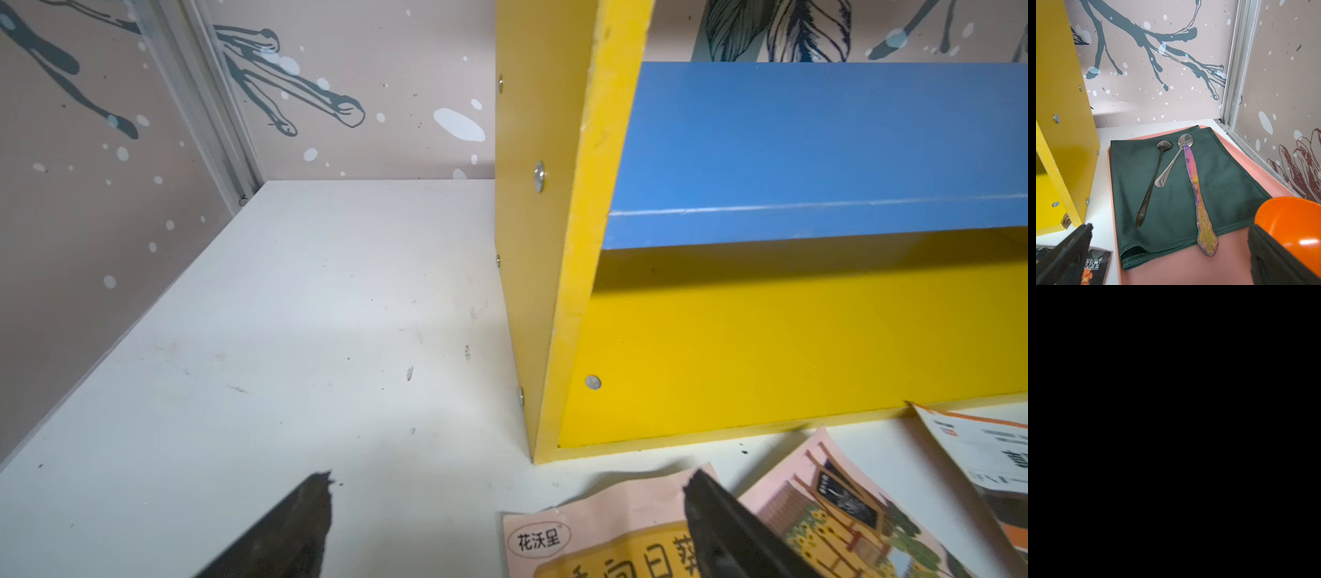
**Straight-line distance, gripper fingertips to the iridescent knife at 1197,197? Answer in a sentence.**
From the end effector fingertips to the iridescent knife at 1197,197 it is 0.166 m.

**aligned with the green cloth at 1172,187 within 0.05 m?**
No.

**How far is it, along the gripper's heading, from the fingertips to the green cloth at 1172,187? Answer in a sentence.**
In the pointing direction, the distance still to close between the jaws and the green cloth at 1172,187 is 0.148 m.

